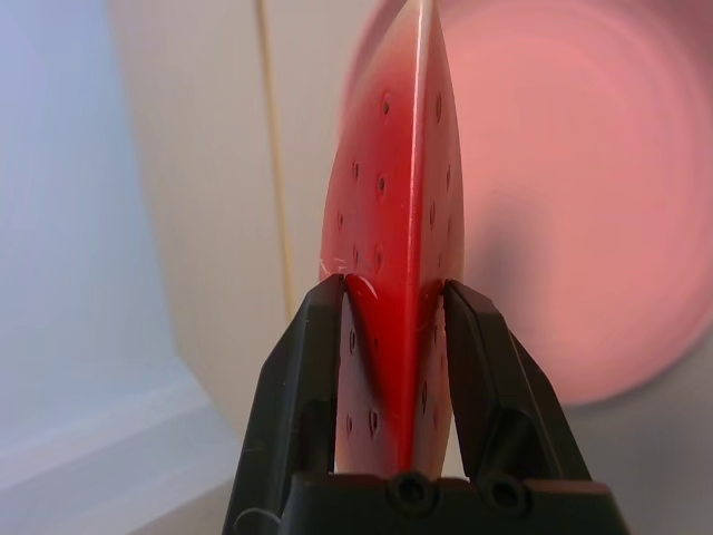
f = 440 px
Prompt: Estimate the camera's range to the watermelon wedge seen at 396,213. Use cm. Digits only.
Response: 10

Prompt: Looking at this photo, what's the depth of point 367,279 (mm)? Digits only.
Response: 108

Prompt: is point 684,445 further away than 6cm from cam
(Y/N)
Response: Y

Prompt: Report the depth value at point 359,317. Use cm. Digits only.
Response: 11

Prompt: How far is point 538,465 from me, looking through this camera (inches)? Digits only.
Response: 3

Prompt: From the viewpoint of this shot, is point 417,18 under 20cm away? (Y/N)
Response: Y

